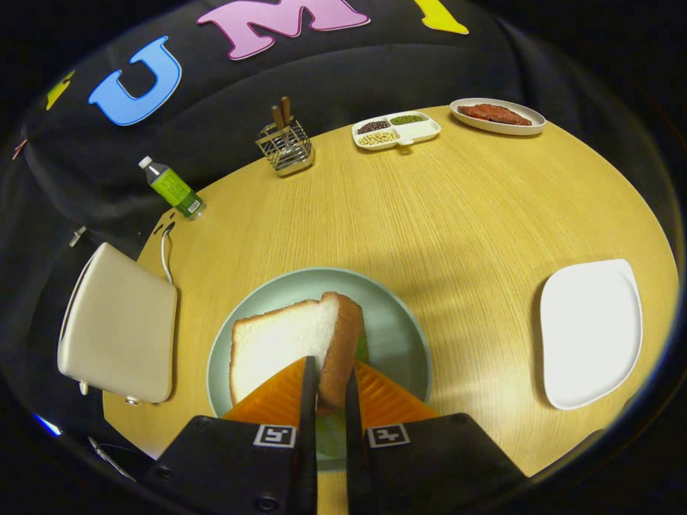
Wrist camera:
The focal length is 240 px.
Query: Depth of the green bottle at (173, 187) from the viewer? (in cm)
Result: Approximately 42.2 cm
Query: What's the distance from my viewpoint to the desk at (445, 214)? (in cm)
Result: Approximately 24.7 cm
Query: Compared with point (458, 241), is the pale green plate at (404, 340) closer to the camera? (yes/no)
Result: Yes
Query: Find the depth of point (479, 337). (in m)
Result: Approximately 0.160 m
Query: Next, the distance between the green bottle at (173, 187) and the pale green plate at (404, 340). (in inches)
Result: Approximately 21.7 in
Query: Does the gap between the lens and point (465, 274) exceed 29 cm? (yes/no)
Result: No
